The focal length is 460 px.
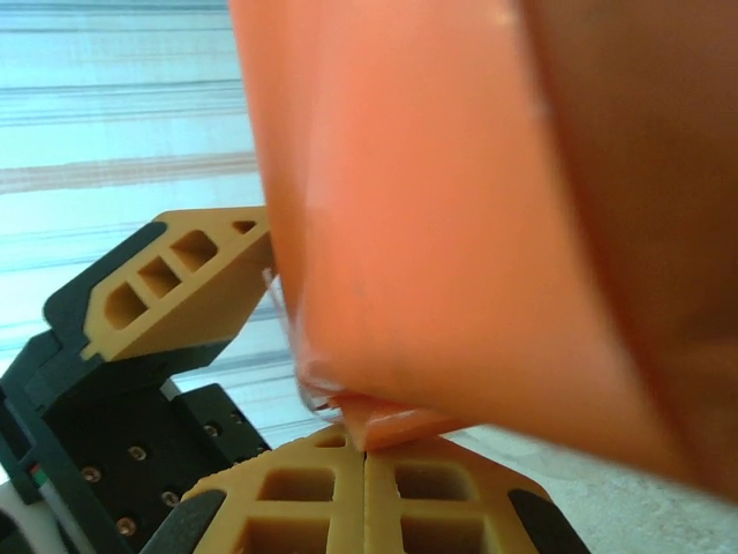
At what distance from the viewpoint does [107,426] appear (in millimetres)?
126

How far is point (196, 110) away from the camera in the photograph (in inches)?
25.62

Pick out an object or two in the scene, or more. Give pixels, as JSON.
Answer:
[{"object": "paper", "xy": [461, 231]}]

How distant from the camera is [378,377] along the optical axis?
70 millimetres

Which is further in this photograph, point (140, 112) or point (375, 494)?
point (140, 112)

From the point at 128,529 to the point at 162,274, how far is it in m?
0.07

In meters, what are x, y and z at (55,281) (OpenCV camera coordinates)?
(-0.427, 0.009, 0.620)

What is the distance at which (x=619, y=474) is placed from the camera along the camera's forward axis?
118mm

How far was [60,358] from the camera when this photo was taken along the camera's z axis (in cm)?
11.7

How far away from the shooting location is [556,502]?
5.83 inches

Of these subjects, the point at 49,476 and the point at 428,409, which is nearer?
the point at 428,409

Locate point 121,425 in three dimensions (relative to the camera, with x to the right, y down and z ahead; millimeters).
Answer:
(-70, 43, 130)

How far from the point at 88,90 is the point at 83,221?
0.584 feet

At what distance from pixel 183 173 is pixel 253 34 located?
24.39 inches

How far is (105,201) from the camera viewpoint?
2.066 feet

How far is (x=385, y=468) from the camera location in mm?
70

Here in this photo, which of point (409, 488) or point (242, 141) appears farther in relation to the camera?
point (242, 141)

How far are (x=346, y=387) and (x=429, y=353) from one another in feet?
0.07
